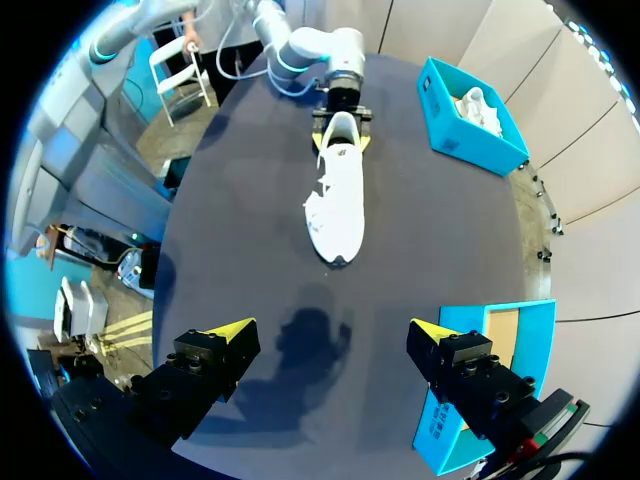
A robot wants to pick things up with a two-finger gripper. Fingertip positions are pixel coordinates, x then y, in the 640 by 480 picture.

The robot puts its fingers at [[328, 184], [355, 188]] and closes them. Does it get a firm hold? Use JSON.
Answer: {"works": false, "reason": "too_narrow"}

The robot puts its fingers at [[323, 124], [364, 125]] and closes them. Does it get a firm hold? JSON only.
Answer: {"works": false, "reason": "off_balance"}

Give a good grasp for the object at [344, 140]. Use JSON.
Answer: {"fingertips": [[317, 184], [365, 188]]}

